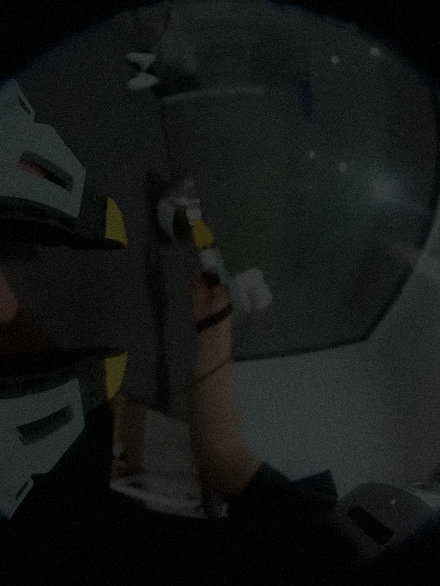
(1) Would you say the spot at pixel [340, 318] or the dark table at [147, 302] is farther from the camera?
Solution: the spot at pixel [340, 318]
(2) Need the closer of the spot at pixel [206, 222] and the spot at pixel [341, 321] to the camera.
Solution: the spot at pixel [206, 222]
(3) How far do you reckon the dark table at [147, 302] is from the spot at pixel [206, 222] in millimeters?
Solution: 577 mm
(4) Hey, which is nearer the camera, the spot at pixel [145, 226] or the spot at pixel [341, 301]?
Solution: the spot at pixel [145, 226]
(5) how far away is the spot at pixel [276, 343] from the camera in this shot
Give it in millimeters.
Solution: 1513 mm
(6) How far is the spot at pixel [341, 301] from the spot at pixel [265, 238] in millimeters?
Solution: 763 mm
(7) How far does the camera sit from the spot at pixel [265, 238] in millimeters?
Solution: 863 mm
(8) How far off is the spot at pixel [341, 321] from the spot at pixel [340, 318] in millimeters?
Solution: 46 mm
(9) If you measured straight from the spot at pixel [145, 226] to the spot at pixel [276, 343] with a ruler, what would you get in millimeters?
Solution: 1409 mm
